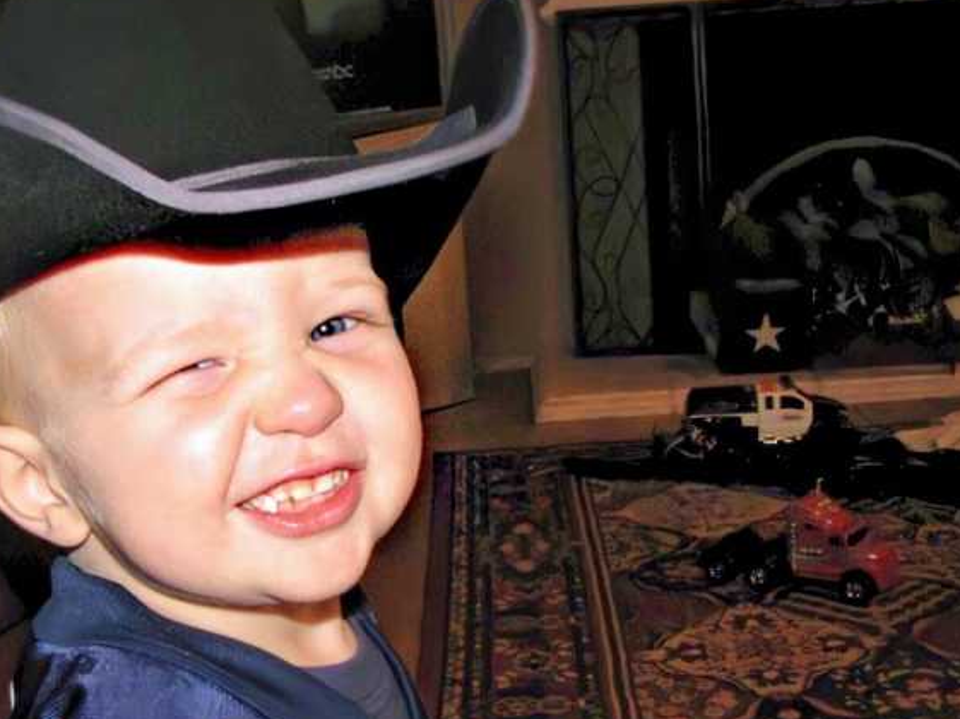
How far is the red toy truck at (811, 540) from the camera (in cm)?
250.6
